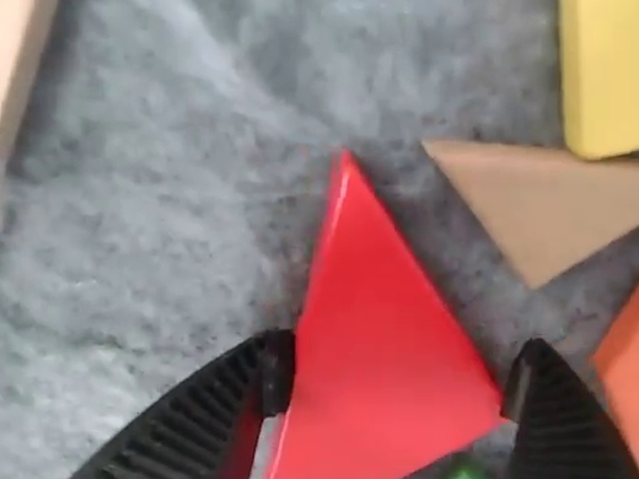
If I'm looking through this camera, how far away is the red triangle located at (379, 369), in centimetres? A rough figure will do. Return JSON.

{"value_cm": 11}

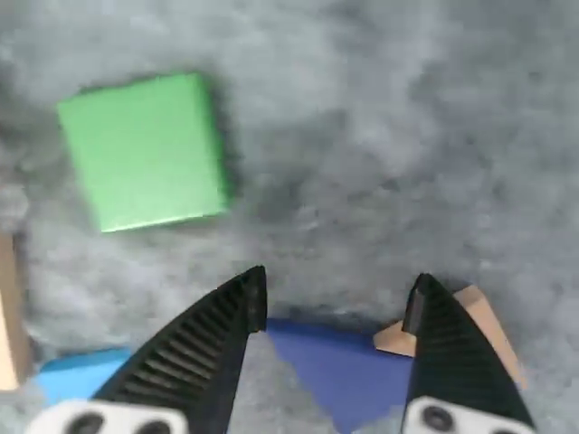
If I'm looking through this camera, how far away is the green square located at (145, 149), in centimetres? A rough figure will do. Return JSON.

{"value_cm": 10}

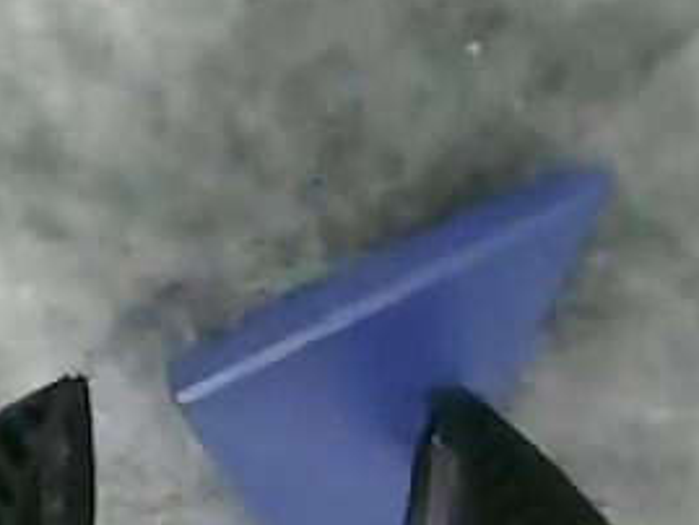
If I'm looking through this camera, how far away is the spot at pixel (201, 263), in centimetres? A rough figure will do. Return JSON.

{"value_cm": 12}

